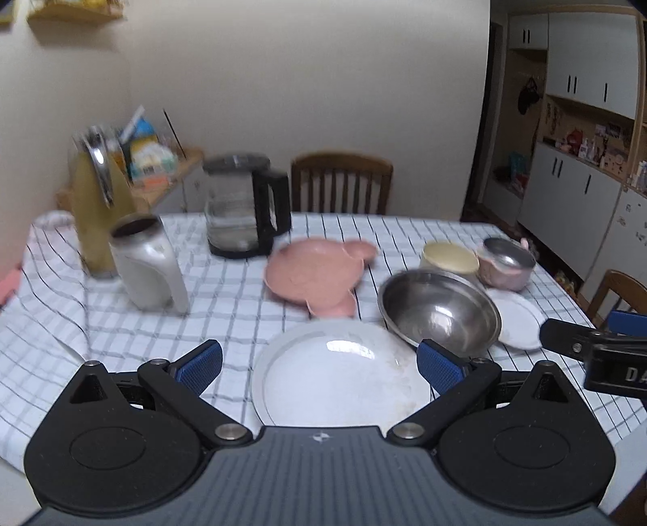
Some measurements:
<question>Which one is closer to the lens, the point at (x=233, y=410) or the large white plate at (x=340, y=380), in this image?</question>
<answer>the point at (x=233, y=410)</answer>
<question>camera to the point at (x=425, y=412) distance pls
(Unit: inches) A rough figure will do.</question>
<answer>3 in</answer>
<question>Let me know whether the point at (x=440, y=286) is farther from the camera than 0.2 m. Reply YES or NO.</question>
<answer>YES</answer>
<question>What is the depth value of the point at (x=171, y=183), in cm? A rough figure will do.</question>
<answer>89 cm</answer>
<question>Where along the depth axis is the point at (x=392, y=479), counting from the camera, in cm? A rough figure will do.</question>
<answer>5 cm</answer>
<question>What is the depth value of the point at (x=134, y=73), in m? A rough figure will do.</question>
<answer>0.96 m</answer>
